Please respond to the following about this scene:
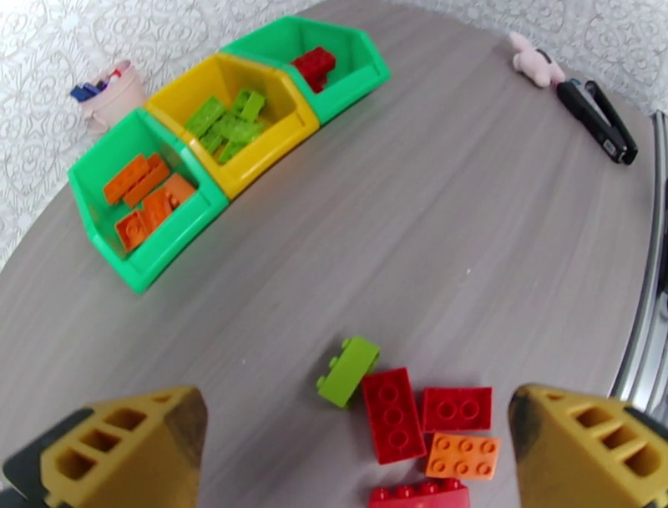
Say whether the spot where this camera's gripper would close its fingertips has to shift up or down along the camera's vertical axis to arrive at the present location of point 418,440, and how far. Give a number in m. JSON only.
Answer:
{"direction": "down", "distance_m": 0.080}

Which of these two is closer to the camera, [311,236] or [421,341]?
[421,341]

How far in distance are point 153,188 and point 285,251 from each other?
0.188 meters

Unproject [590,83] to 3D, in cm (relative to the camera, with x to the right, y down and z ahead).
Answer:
(35.6, -23.6, 37.3)

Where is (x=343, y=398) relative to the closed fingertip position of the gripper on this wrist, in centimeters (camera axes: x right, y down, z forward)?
(-0.6, 5.1, 11.7)

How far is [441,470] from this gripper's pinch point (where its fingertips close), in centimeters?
15.0

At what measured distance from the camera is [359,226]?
0.309m

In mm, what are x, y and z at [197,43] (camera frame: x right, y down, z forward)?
(-270, -353, 492)

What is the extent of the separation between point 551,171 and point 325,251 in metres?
0.257

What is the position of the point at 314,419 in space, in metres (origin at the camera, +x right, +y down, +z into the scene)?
(-0.026, 0.127, 0.229)

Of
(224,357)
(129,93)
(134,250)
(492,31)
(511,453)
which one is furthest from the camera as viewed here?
(492,31)

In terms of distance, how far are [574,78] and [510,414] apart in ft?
1.826

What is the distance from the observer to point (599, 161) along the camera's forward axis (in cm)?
33.3

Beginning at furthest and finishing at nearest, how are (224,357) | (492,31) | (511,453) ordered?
(492,31) > (224,357) > (511,453)

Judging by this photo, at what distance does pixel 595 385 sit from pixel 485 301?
13.0 centimetres

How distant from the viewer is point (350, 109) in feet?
1.294

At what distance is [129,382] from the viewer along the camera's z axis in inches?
9.59

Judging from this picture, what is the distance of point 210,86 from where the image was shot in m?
0.381

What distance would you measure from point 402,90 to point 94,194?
0.402 meters

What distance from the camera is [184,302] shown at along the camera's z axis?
283 mm

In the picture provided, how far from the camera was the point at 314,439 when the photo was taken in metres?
0.220

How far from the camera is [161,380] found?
246 millimetres

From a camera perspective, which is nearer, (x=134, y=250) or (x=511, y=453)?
(x=511, y=453)

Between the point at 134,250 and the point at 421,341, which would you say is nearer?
the point at 421,341

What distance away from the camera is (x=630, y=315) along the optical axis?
0.239 m

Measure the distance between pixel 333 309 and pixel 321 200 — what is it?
109mm

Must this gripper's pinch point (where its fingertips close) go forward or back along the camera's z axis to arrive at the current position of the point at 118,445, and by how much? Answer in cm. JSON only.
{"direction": "back", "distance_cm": 4.0}
